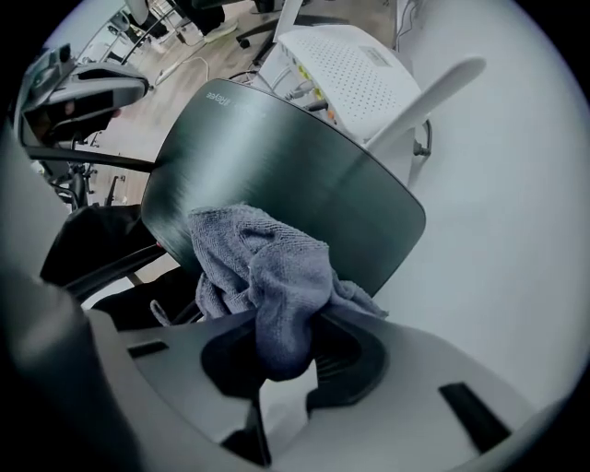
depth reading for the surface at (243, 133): 0.088 metres.
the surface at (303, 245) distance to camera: 0.089 metres.
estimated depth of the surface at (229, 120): 0.087 metres.
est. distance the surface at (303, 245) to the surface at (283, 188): 0.042 metres.
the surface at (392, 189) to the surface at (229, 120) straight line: 0.138 metres.
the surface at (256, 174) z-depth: 0.094 metres.
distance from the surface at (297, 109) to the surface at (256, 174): 0.059 metres.
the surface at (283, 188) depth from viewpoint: 0.094 metres.
